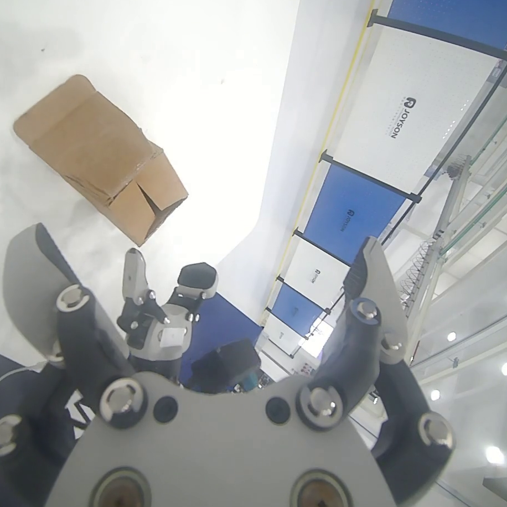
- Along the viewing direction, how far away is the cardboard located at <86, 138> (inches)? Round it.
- Its depth is about 9in.
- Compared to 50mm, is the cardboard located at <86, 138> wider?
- Yes
